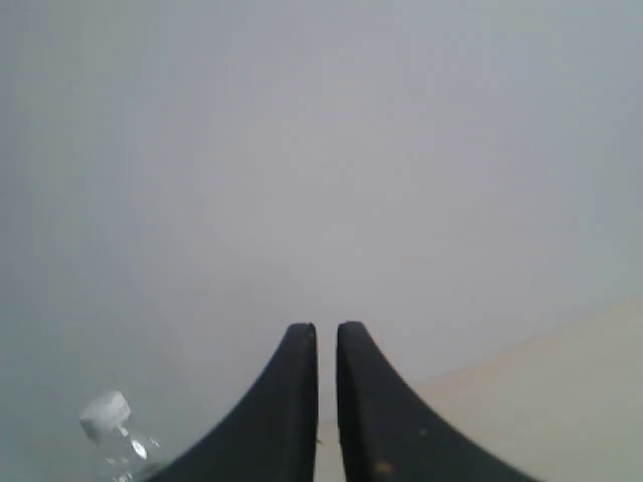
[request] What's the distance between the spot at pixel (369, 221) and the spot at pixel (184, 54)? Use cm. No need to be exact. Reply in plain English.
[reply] They're about 33 centimetres apart.
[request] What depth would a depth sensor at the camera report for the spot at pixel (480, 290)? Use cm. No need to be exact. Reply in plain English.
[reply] The camera is 68 centimetres from the spot at pixel (480, 290).
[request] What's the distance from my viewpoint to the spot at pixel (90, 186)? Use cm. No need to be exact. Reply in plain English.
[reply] The depth is 69 centimetres.
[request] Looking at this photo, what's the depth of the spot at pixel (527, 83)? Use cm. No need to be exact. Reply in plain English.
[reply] The spot at pixel (527, 83) sits about 63 centimetres away.
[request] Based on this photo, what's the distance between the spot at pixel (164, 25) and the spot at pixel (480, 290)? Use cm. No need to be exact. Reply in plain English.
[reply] Somewhere around 54 centimetres.
